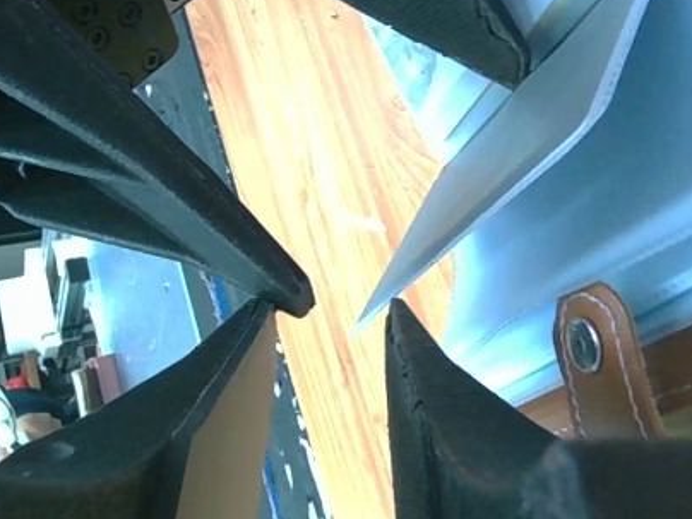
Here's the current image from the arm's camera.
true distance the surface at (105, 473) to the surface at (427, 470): 0.028 meters
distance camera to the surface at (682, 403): 0.131 meters
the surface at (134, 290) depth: 0.634 meters
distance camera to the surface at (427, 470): 0.069 meters
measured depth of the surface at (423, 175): 0.223 meters
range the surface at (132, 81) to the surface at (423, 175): 0.089 meters
